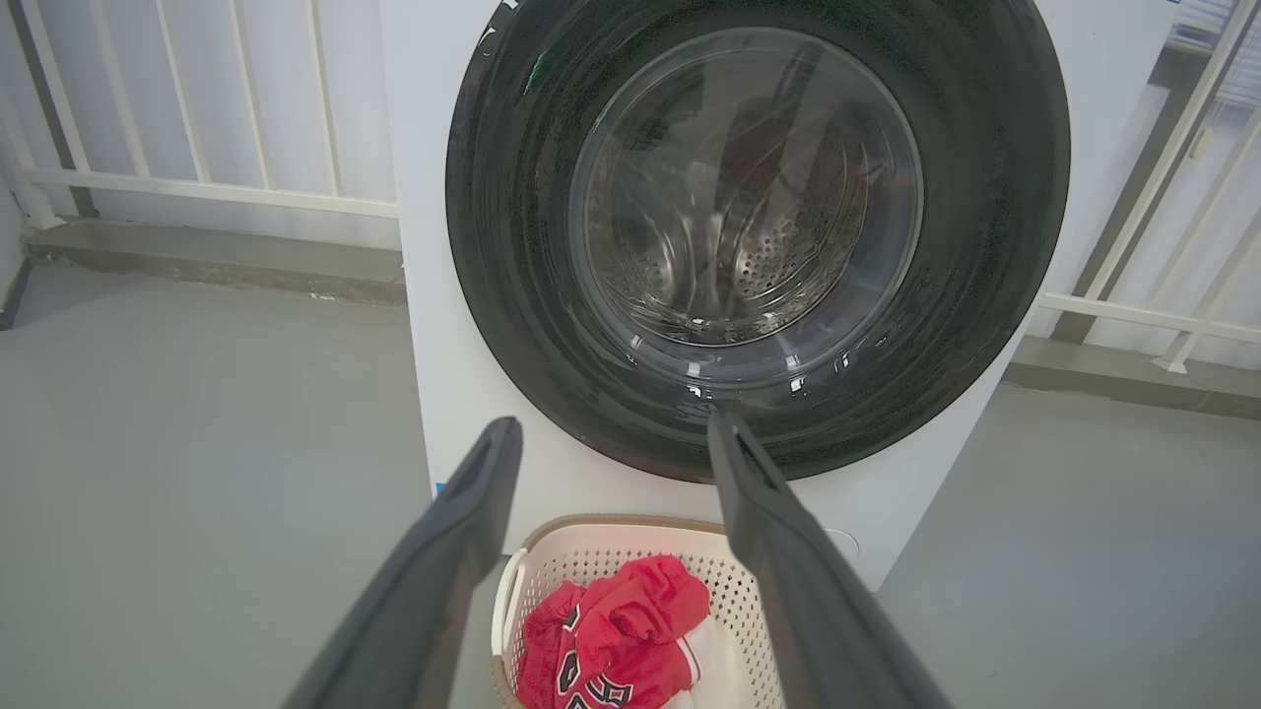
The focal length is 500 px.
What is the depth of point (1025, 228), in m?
0.354
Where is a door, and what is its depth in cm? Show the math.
Pixel: (984, 196)
Endpoints: (450, 240), (1055, 240)
Size in pixels = 1055 - 450 = 605 px
Real size ≈ 46.4 cm
Distance from the camera = focal length · real size / size in pixels = 500 · 46.4 / 605 = 38.3 cm
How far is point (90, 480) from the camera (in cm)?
67.9
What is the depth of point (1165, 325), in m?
1.214
